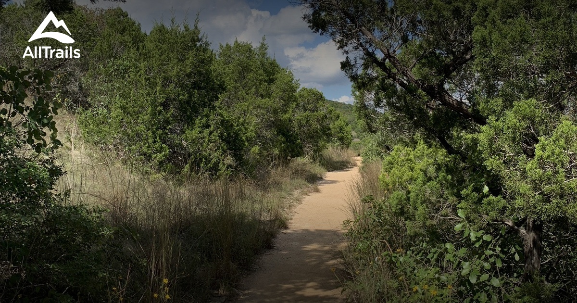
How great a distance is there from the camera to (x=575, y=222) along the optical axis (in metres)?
2.96

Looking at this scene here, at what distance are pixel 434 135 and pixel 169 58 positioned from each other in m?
7.24

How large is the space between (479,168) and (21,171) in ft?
12.7

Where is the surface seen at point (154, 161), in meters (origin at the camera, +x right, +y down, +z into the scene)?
(-2.99, 0.23, 9.10)

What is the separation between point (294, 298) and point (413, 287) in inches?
59.1

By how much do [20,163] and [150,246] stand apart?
153 centimetres

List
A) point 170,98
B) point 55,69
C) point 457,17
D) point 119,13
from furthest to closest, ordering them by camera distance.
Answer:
point 119,13 > point 55,69 > point 170,98 > point 457,17

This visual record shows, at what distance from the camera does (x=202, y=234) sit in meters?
5.35

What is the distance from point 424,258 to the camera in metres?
4.64

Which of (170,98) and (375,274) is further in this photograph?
(170,98)

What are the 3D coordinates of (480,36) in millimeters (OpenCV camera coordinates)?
(1633, -982, 3473)

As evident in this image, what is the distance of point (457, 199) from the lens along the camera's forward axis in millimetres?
4055

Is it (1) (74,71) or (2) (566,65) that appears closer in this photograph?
(2) (566,65)

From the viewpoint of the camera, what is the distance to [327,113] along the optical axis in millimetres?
18922

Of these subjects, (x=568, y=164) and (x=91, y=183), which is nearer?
(x=568, y=164)

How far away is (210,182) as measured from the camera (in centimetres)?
882

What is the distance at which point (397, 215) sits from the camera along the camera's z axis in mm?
5043

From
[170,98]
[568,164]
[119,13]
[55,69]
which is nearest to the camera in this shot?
[568,164]

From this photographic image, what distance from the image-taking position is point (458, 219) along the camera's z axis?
4031mm

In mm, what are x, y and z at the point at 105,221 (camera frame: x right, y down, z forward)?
(-2012, 767, 4469)

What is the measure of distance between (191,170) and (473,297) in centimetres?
729

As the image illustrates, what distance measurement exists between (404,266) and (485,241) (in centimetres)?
88

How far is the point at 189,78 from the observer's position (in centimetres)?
998
